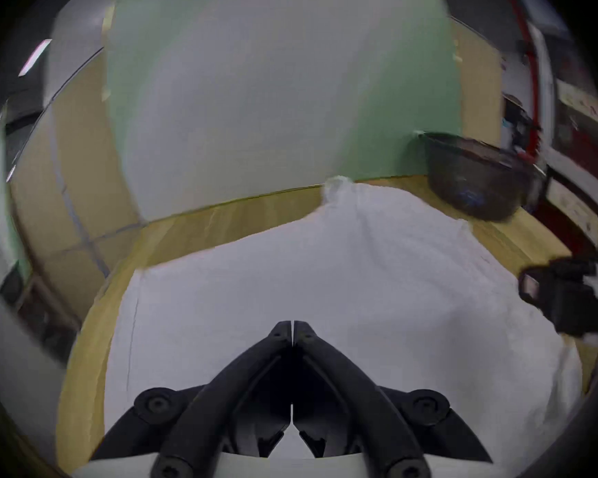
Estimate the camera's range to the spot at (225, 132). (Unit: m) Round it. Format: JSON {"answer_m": 0.44}
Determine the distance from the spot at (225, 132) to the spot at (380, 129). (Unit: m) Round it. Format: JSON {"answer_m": 0.43}
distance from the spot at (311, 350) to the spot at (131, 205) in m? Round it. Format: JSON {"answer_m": 0.72}
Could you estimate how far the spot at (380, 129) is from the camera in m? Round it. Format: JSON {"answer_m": 0.47}
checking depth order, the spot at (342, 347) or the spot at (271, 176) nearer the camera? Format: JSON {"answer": "spot at (342, 347)"}
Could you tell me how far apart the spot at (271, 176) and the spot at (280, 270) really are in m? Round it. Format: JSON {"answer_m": 0.33}
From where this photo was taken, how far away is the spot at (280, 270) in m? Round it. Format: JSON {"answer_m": 0.28}
